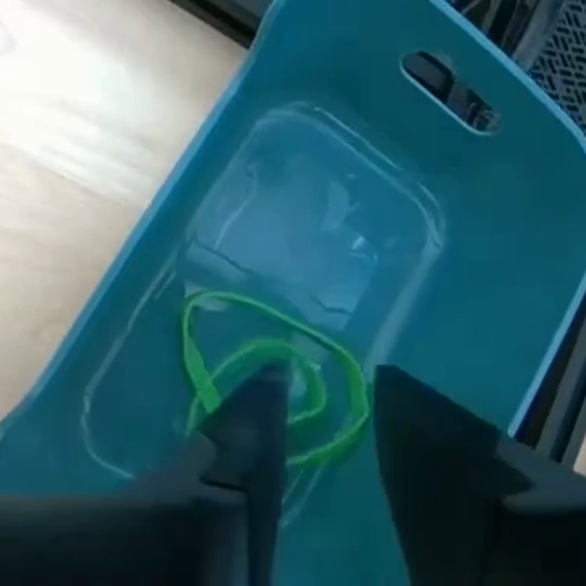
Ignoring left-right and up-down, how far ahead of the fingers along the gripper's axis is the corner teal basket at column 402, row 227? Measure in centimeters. 8.2
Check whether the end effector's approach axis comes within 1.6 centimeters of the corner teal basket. no
